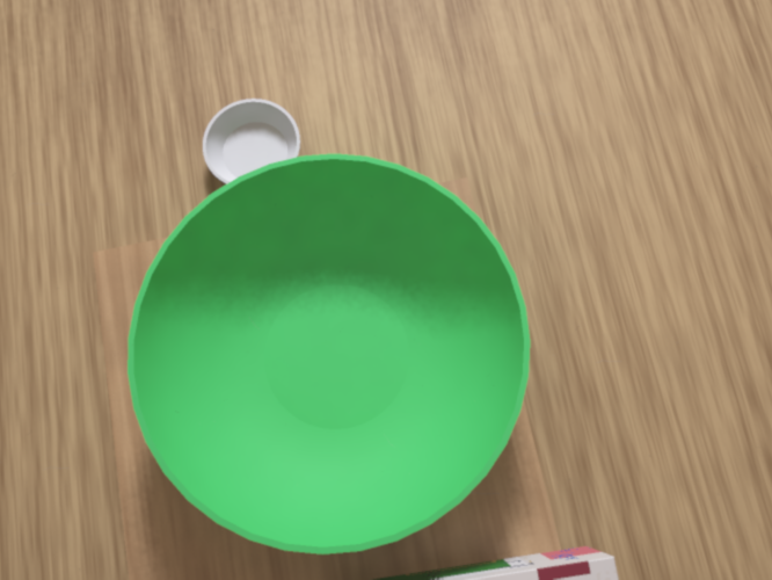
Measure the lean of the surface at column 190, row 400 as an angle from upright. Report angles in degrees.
43

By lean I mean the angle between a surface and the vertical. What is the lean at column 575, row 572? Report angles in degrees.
90

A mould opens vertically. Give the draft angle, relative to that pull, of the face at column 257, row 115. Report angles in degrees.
37

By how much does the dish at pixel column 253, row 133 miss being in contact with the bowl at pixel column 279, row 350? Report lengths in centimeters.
2.5

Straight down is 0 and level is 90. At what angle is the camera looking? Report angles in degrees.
14

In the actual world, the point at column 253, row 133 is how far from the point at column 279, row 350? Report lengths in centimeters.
13.4

